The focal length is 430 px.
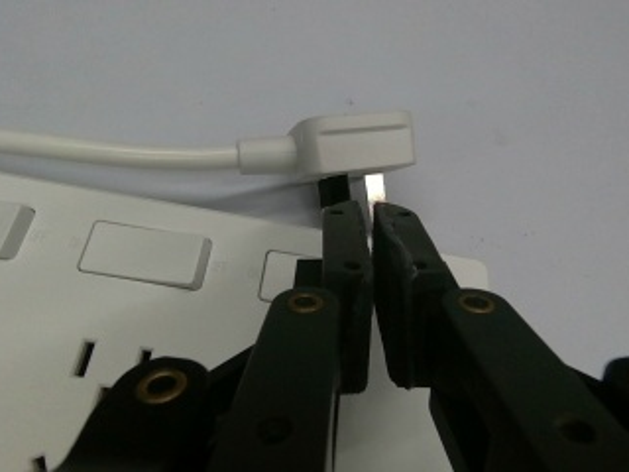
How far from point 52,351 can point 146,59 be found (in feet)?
0.38

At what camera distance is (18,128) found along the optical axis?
0.15m

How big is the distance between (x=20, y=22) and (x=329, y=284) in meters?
0.17

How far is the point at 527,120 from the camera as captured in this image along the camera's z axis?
0.18 metres

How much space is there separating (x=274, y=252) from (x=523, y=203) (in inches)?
4.06

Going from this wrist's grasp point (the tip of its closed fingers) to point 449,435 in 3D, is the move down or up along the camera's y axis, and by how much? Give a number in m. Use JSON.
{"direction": "down", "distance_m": 0.031}

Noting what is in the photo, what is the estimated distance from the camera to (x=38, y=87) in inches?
6.12

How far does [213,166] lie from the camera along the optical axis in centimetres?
12.9

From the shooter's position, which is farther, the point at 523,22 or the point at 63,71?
the point at 523,22

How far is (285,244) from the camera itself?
0.12 m

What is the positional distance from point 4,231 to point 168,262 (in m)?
0.04

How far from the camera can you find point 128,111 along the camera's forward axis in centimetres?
15.6

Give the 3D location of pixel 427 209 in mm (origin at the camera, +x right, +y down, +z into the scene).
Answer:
(41, -10, 153)

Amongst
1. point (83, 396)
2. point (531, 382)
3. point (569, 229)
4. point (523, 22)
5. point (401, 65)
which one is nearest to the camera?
point (531, 382)

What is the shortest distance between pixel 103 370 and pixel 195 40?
132 millimetres

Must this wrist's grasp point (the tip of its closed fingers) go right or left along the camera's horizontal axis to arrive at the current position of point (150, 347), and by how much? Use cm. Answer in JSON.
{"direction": "left", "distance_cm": 5.4}

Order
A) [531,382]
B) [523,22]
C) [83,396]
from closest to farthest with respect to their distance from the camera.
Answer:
[531,382] → [83,396] → [523,22]

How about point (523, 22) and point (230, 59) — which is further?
point (523, 22)

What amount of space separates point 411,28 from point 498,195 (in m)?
0.09

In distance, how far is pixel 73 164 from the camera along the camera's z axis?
142 millimetres

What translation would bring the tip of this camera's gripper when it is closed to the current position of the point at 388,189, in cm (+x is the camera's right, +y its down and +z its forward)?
(1.1, -1.9, 4.4)

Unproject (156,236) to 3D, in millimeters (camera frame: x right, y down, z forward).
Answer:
(-40, 0, 111)

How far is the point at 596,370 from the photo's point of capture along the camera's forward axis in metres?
0.14

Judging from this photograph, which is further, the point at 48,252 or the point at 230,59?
the point at 230,59

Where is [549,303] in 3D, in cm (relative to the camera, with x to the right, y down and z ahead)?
(8.2, 2.4, 14.4)

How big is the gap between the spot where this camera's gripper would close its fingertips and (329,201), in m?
0.03

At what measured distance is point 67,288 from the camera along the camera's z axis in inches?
4.10
